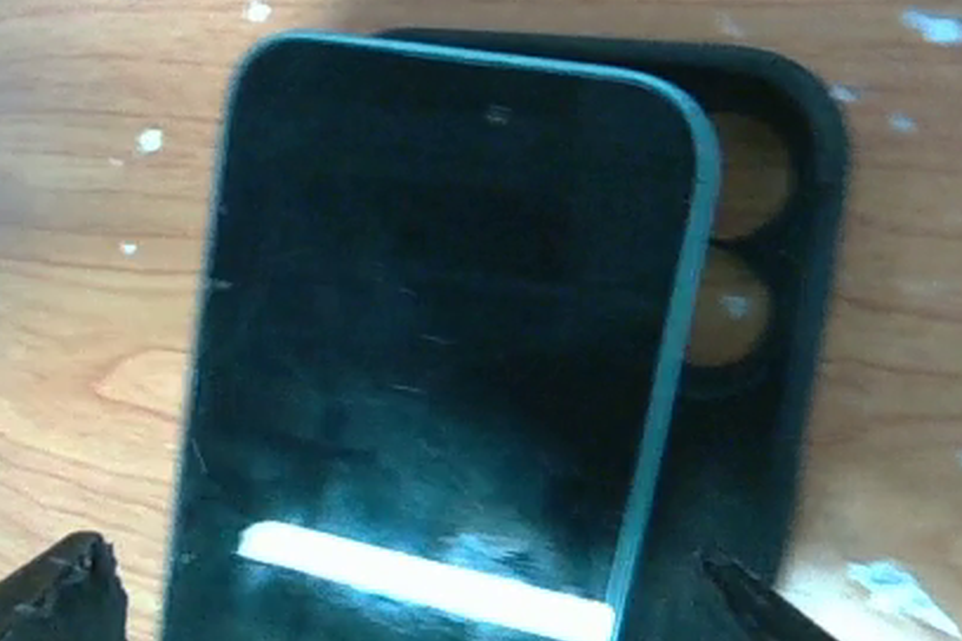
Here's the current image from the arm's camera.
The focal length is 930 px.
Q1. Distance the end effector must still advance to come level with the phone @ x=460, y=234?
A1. 1.6 in

